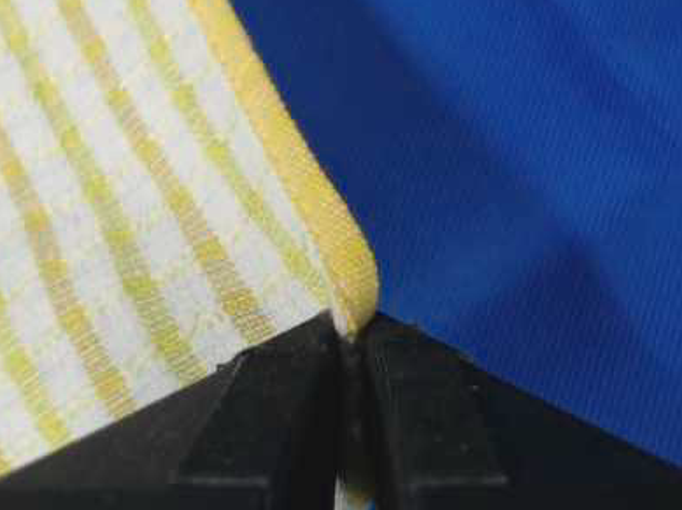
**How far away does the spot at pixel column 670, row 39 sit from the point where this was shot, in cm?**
It's roughly 23.9 centimeters from the lens.

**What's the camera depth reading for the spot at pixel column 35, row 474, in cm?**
About 8.8 centimeters.

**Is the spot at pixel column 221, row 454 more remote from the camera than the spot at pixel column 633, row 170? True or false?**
False.

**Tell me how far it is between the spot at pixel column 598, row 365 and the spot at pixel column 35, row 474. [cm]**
I get 14.5 centimeters.

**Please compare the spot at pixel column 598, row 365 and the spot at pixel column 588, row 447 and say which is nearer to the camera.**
The spot at pixel column 588, row 447 is in front.

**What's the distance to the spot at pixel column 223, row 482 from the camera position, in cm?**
The camera is 8.8 centimeters from the spot at pixel column 223, row 482.

